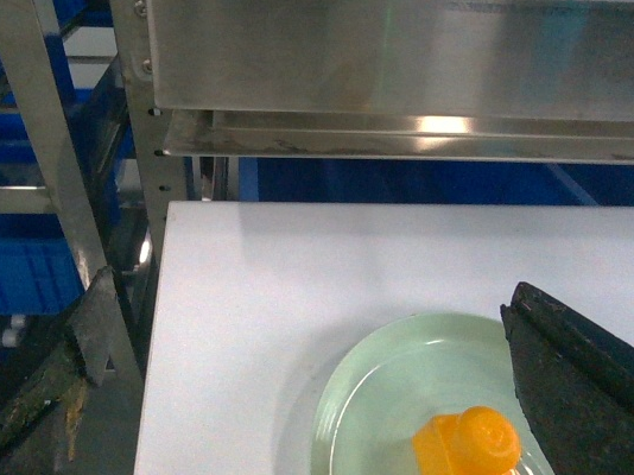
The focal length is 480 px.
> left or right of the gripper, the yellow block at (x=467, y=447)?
right
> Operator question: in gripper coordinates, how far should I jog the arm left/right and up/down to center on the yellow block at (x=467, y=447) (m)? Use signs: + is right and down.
(0.077, 0.121)
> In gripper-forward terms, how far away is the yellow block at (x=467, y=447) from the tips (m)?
0.044
